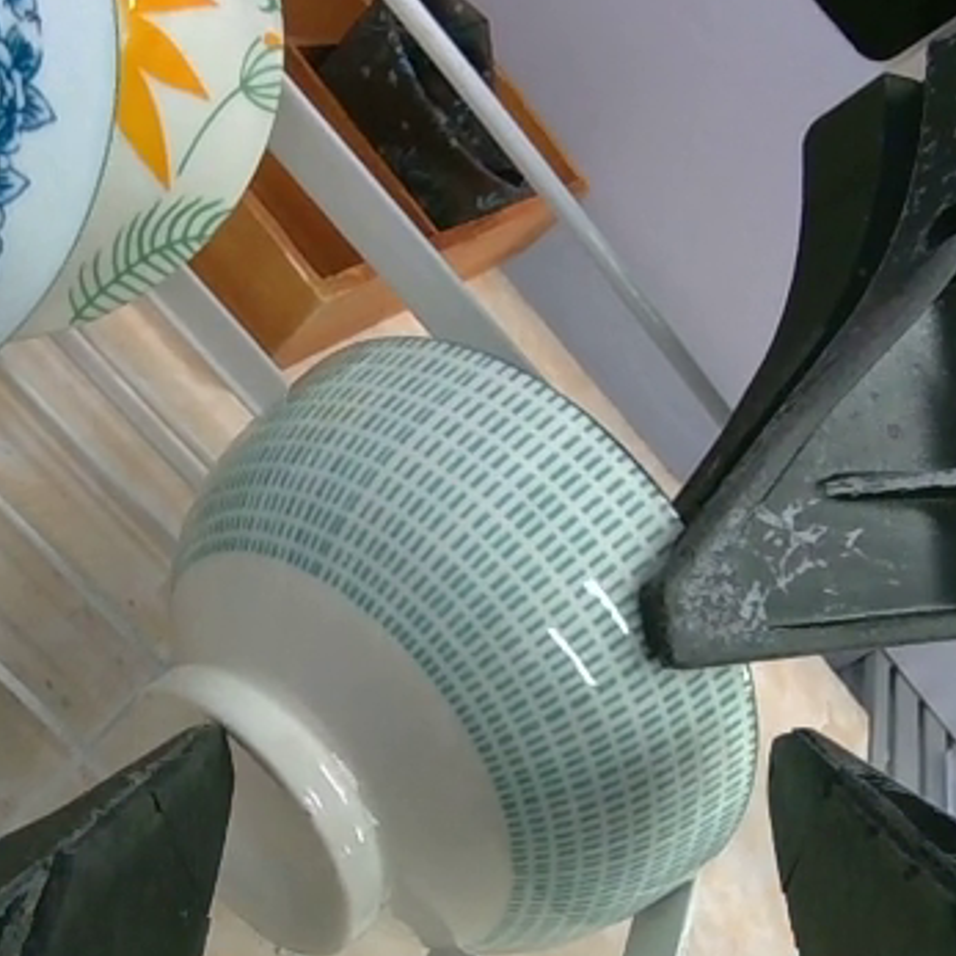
(1) Compute the distance along the gripper's forward axis from the finger tips to the green-patterned bowl at (480, 673). Measure in m.
Solution: 0.005 metres.
(2) From the jaws, how far left or right is the green-patterned bowl at (480, 673), in m?
Solution: Left by 0.003 metres.
